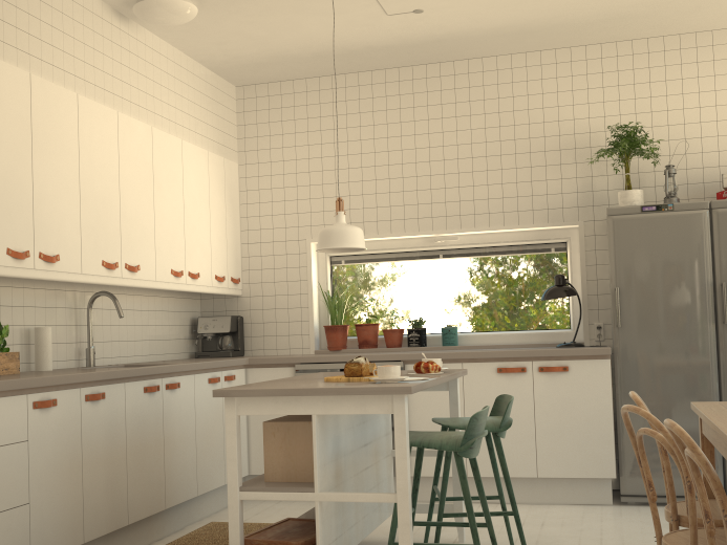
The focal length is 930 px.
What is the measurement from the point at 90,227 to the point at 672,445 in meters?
3.18

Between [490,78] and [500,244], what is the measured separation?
112cm

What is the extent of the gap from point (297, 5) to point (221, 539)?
2.94 metres

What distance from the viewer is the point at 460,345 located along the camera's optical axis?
6.42m

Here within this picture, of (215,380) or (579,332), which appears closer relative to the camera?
(215,380)

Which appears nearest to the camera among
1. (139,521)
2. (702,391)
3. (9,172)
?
(9,172)

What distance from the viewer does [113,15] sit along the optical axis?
201 inches

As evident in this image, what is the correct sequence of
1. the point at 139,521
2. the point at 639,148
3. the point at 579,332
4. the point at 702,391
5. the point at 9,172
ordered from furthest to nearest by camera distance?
the point at 579,332, the point at 639,148, the point at 702,391, the point at 139,521, the point at 9,172

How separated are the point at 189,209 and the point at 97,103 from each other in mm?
1178

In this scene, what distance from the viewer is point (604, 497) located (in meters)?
5.51

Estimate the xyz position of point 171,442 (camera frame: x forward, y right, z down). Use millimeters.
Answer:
(4966, -1037, 920)

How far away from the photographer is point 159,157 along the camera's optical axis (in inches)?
217

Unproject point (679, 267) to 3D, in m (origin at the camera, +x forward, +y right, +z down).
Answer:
(5.46, 1.83, -0.03)

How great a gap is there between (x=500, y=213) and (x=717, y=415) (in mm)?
3340

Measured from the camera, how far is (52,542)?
385 centimetres

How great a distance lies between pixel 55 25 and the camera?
178 inches

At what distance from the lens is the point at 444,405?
5.72 metres

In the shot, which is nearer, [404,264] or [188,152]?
[188,152]

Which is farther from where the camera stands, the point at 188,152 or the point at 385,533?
the point at 188,152

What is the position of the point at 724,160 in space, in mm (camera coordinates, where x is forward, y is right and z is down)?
(5931, 2255, -697)

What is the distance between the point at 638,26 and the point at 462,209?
5.16ft

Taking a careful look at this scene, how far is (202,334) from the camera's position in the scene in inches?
256

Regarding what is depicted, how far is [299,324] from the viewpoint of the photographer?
6568 mm
